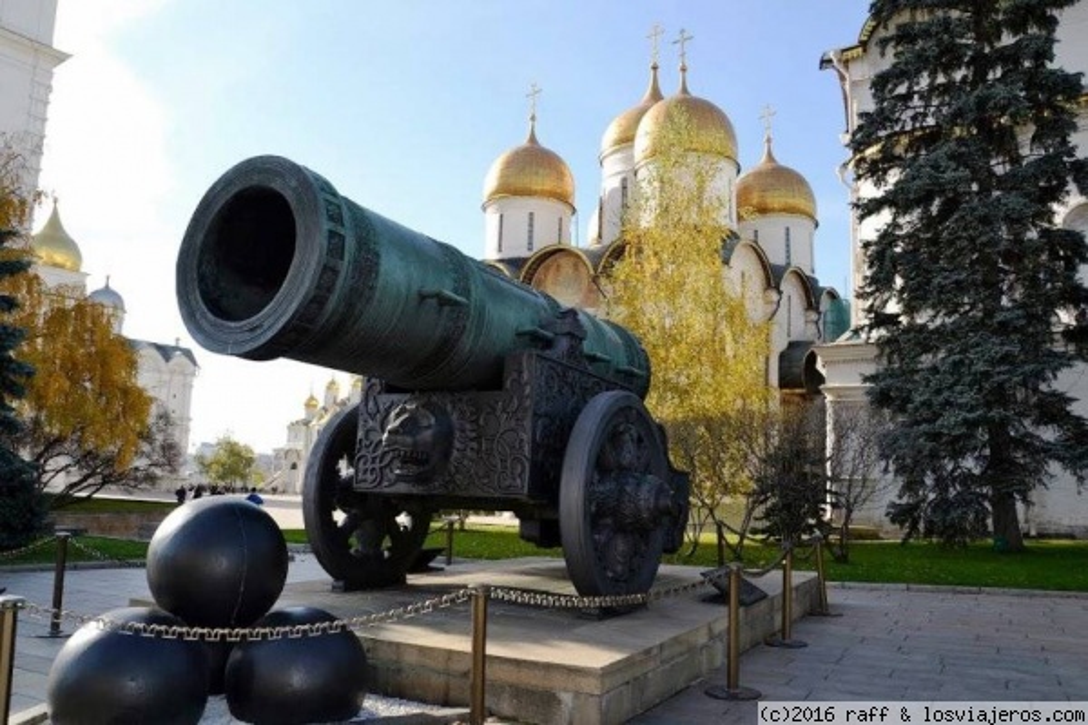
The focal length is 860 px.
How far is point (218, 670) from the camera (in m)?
4.109
